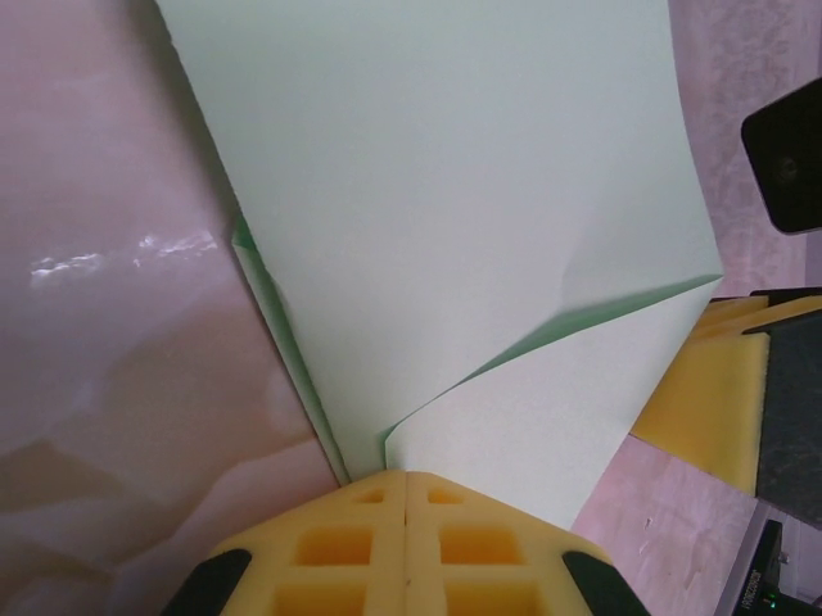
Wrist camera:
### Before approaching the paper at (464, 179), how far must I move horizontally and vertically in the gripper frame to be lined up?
Shift 1.0 centimetres right and 5.3 centimetres up.

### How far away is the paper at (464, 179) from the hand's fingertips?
The gap is 6.0 centimetres.

